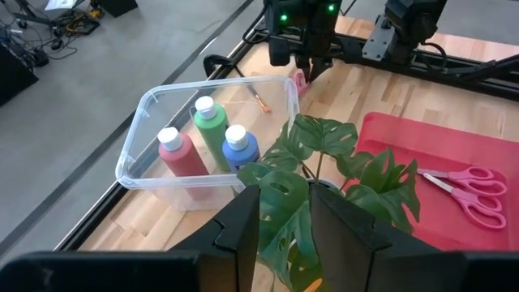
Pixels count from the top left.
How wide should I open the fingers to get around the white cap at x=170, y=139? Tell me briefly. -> 2.5 cm, roughly.
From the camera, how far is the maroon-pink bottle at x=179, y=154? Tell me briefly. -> 36.9 cm from the camera.
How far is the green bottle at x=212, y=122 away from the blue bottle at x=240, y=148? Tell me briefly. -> Looks like 7.5 cm.
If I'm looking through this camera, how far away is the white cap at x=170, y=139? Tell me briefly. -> It's 35.3 cm away.
